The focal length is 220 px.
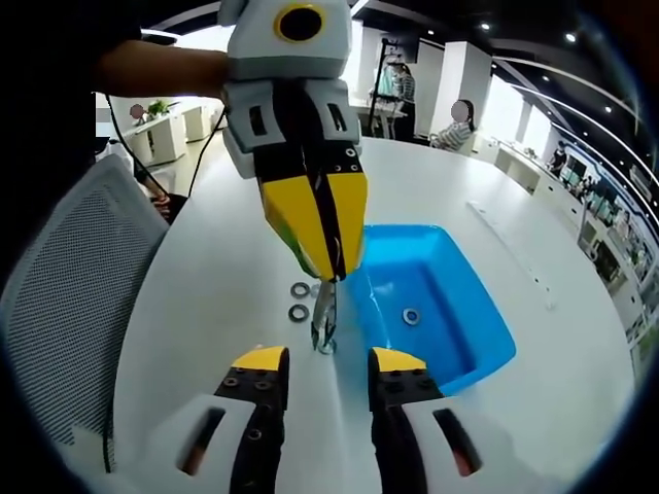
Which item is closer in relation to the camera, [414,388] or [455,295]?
[414,388]

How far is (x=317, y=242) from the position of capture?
0.295 feet

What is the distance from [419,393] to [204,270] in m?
0.24

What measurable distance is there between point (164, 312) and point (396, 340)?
0.24 meters

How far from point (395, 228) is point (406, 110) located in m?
2.37

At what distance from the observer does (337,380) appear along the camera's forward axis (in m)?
0.15

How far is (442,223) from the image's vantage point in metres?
0.33

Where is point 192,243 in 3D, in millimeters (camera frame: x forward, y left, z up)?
(249, 185, 11)

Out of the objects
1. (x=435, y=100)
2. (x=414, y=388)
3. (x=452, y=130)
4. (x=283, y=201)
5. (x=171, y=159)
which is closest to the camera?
(x=414, y=388)

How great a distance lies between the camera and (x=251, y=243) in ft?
0.85

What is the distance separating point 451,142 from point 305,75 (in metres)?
2.09

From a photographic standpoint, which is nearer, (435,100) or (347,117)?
(347,117)

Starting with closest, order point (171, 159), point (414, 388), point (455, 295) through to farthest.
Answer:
point (414, 388) → point (455, 295) → point (171, 159)

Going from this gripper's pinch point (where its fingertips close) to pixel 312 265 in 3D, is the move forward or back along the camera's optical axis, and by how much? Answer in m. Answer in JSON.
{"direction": "back", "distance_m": 0.035}

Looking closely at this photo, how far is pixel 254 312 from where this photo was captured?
0.19m

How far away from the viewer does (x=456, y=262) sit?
0.20 m

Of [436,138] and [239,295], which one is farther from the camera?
[436,138]

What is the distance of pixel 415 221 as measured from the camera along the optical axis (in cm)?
32.8

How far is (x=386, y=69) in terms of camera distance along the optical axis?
131.0cm

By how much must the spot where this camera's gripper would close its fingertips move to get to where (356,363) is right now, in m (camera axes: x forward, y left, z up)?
(0.040, -0.018, -0.033)

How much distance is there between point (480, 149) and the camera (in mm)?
2408

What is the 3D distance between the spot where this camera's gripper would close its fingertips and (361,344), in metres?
0.06

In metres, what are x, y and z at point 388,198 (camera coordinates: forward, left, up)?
(0.374, -0.104, 0.097)

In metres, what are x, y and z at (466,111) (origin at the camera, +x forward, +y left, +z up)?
(1.348, -1.210, 1.246)

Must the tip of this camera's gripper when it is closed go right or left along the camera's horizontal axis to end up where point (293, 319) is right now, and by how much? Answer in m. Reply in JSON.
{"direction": "left", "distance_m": 0.038}

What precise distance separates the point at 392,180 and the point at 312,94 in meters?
0.36

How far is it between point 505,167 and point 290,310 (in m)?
3.41
